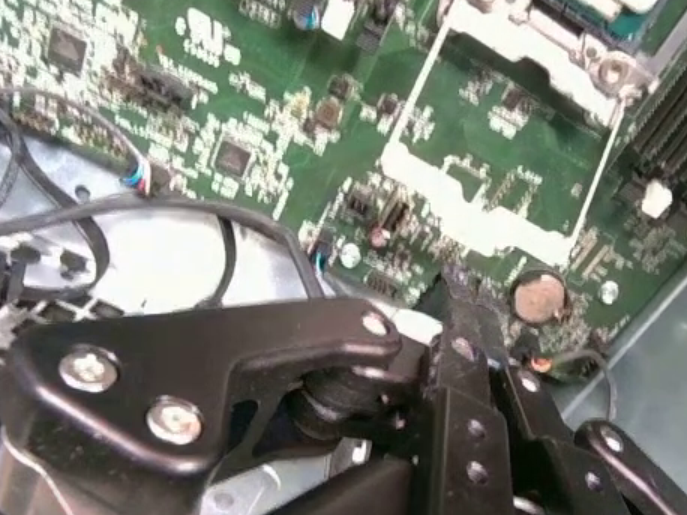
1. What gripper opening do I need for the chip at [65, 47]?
0.4 inches.
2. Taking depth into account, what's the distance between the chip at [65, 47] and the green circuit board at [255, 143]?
2.5 inches.
